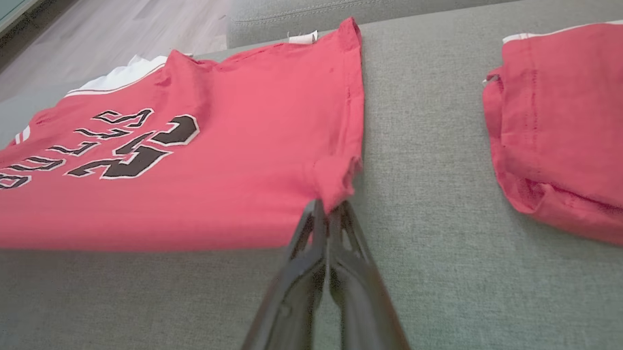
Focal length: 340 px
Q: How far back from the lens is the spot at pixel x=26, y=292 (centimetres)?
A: The camera is 26.2 cm from the spot at pixel x=26, y=292.
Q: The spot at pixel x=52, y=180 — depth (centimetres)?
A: Roughly 24.9 cm from the viewpoint.
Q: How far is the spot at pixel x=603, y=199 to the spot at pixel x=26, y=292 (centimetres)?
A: I'd say 39.1 cm.
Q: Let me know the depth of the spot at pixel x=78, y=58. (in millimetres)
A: The spot at pixel x=78, y=58 sits about 1567 mm away.
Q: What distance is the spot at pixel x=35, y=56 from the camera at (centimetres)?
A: The depth is 177.0 cm.
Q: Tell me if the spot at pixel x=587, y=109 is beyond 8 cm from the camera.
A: yes
